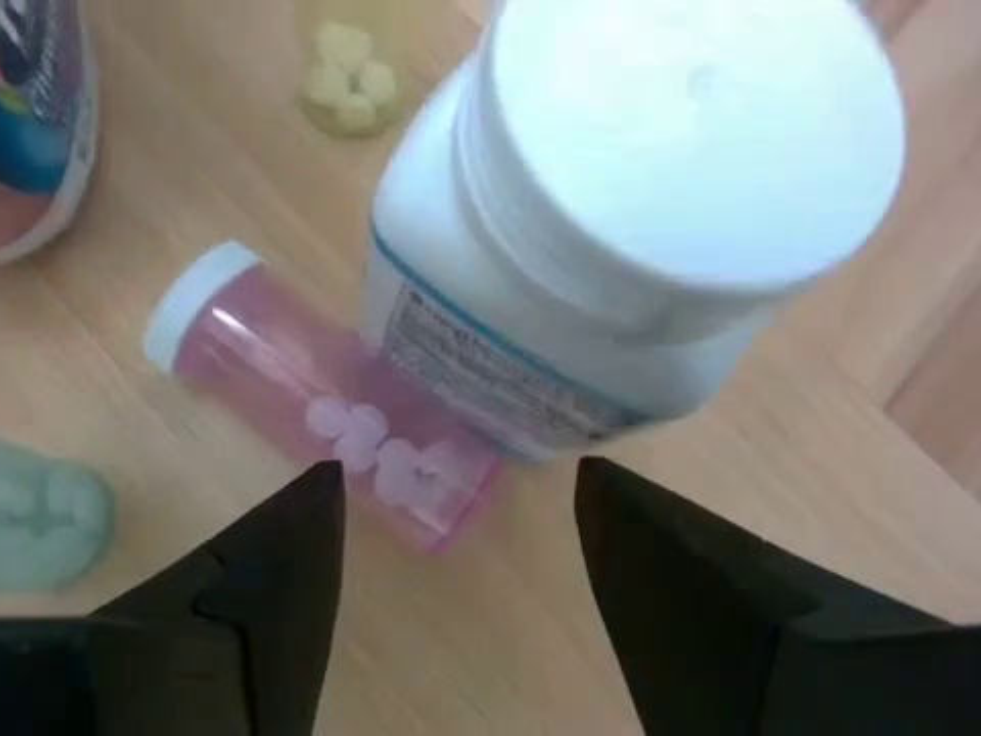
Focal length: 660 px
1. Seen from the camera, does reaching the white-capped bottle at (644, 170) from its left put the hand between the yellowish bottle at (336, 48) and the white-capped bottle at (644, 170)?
yes
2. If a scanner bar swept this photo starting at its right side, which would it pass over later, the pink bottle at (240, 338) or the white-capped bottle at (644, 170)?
the pink bottle
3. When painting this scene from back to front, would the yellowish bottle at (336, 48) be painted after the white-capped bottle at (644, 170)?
no
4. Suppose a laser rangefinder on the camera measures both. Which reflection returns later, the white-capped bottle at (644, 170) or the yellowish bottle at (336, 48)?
the yellowish bottle
